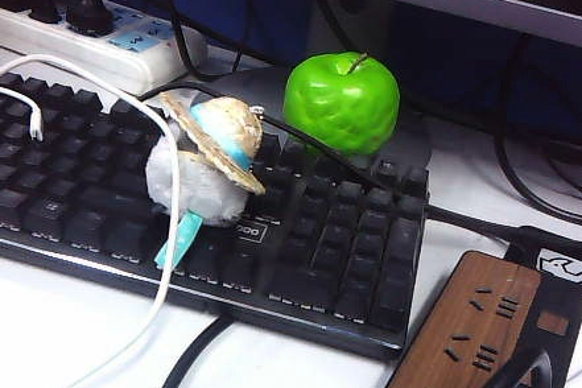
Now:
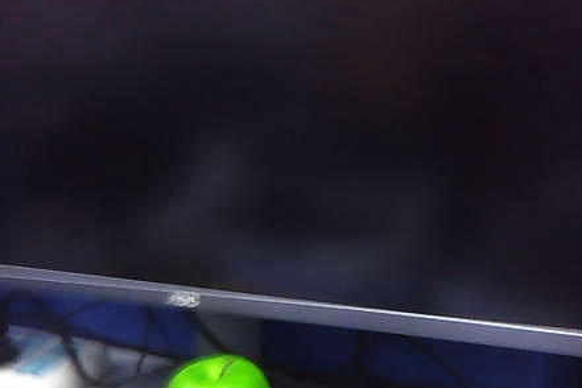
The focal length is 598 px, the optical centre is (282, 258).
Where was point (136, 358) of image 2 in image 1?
[232, 54]
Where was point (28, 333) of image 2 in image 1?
[117, 8]
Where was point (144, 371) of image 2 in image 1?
[241, 69]
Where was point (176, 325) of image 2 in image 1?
[278, 24]
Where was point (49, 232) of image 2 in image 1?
out of view
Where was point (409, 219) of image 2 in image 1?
out of view
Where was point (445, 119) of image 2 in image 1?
out of view
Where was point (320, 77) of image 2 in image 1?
out of view
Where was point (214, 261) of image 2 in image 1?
out of view
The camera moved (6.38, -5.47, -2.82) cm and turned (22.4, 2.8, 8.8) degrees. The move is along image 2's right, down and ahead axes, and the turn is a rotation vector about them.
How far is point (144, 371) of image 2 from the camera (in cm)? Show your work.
Match in image 1: (241, 69)
Lens distortion: small
Without the rotation = (241, 69) rotated by (-22.4, -2.8, -8.8) degrees = (204, 318)
Disparity in x = 204 - 144 = 60 px
Pixels from centre = 204 - 282 = -78 px
Depth = (focal length * move right - pixels from centre * move ahead) / disparity = (598 * 6.38 - (-78) * (-2.82)) / 60 = (3815.24 - 219.96) / 60 = 3595.28 / 60 = 59.9 cm
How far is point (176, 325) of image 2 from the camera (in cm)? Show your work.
Match in image 1: (278, 24)
Lens distortion: small
Without the rotation = (278, 24) rotated by (-22.4, -2.8, -8.8) degrees = (234, 273)
Disparity in x = 234 - 176 = 58 px
Pixels from centre = 234 - 282 = -48 px
Depth = (focal length * move right - pixels from centre * move ahead) / disparity = (598 * 6.38 - (-48) * (-2.82)) / 58 = (3815.24 - 135.36) / 58 = 3679.88 / 58 = 63.4 cm
